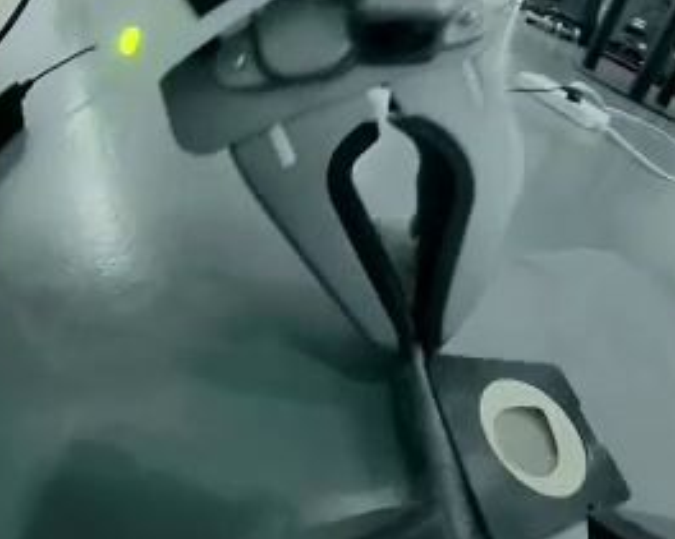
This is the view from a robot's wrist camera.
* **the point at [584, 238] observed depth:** 0.305 m
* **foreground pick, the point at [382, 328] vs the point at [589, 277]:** the point at [382, 328]
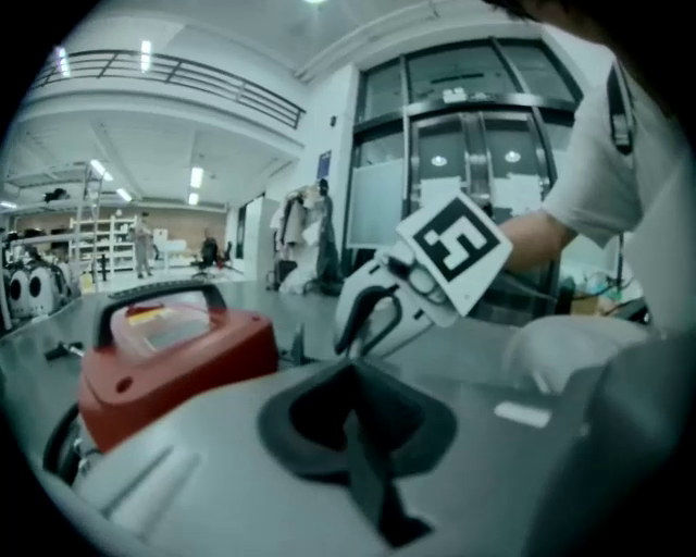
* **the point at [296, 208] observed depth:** 2.095 m
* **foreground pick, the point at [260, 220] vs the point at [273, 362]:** the point at [273, 362]
